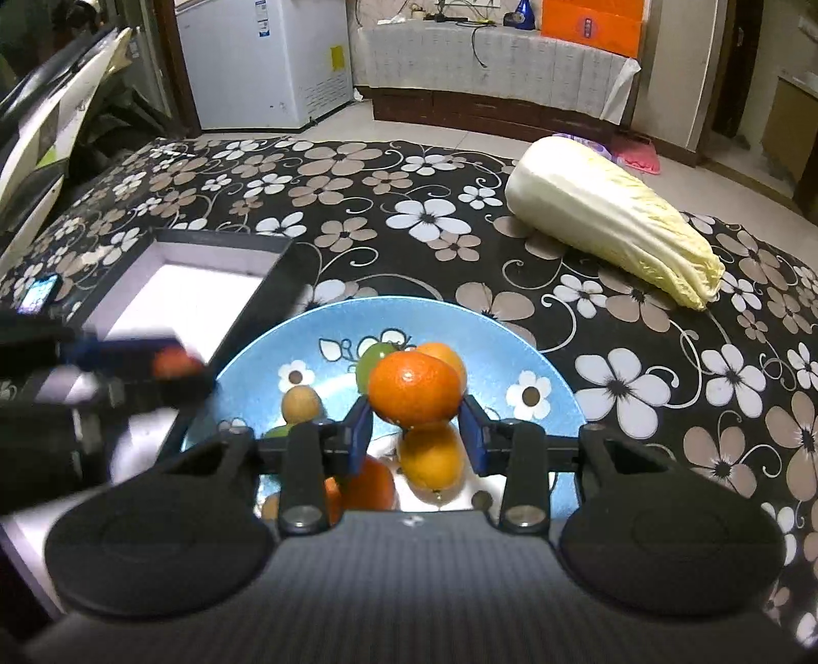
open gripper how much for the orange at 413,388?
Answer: Measured across, the orange at 413,388 comes to 34 millimetres.
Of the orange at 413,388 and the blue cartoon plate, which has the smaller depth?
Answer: The nearer to the camera, of the orange at 413,388 and the blue cartoon plate, is the orange.
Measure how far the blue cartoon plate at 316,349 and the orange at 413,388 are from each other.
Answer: The estimated distance from the orange at 413,388 to the blue cartoon plate at 316,349 is 112 millimetres.
